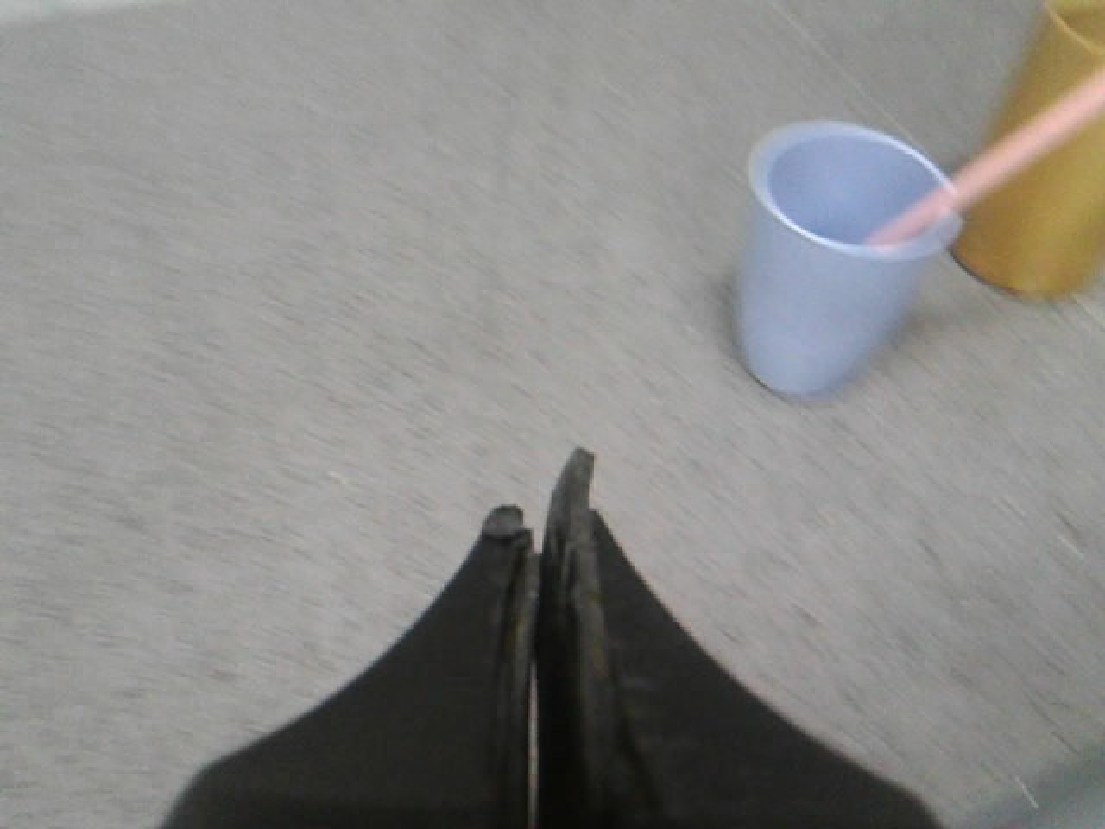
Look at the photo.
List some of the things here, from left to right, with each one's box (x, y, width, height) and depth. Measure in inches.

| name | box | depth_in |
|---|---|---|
| light blue cup | [736, 121, 226, 276] | 13.6 |
| pink stick | [867, 67, 238, 178] | 11.9 |
| yellow cup | [951, 0, 154, 295] | 16.8 |

